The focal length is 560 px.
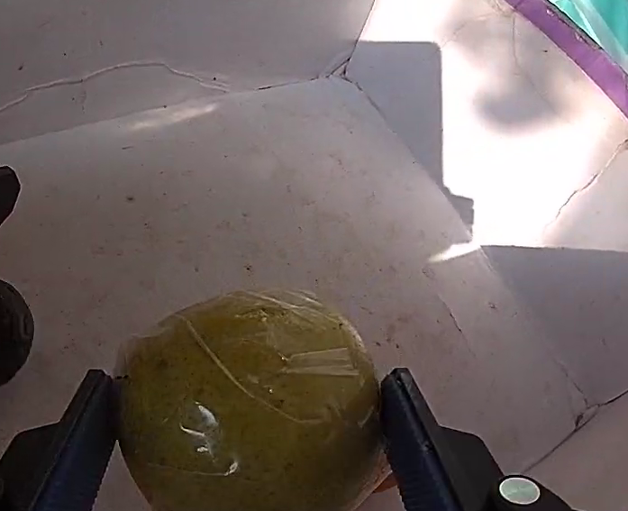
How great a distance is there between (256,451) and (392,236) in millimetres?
183

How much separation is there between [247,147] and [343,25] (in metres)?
0.091

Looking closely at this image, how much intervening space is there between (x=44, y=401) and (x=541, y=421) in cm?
20.8

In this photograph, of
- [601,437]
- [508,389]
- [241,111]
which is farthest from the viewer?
[241,111]

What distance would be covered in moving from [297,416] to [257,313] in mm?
23

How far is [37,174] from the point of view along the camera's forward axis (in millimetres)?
230

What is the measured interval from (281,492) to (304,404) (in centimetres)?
1.7

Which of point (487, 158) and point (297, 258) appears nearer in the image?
point (297, 258)

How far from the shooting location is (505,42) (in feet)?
0.788

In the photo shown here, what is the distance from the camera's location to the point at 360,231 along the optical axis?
264 mm

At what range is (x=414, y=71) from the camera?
28.7cm

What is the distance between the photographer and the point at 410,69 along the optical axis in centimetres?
28.9

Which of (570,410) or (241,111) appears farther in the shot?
(241,111)

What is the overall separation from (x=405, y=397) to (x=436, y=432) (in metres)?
0.013

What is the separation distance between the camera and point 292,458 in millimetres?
97

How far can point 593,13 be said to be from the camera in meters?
0.328

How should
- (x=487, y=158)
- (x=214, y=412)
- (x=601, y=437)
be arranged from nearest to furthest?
(x=214, y=412), (x=601, y=437), (x=487, y=158)

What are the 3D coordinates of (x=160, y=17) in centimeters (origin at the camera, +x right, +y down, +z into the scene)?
(-6.9, -11.1, 23.4)

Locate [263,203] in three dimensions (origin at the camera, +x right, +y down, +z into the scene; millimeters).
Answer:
(-23, -24, 258)

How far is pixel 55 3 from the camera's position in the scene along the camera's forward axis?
0.646ft

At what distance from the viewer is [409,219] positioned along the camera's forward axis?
27.6cm

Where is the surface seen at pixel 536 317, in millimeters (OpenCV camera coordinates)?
(111, 31, 260)

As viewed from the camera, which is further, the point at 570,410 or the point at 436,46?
the point at 436,46
